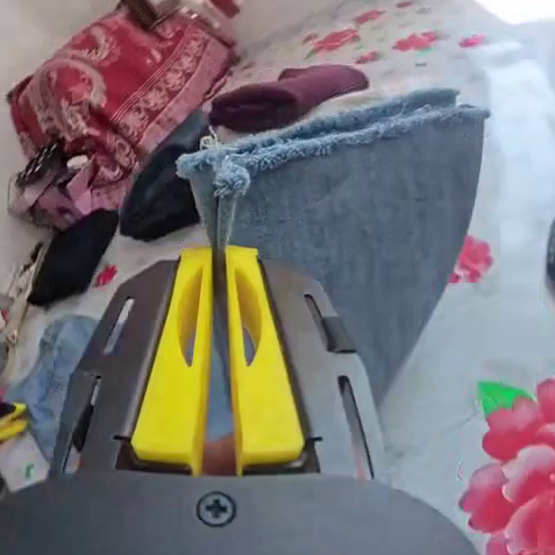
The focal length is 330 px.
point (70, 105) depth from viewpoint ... 87.2 centimeters.
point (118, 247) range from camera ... 85.0 centimeters.
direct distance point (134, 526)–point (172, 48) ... 164.1 centimeters.
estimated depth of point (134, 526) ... 4.0 centimeters.
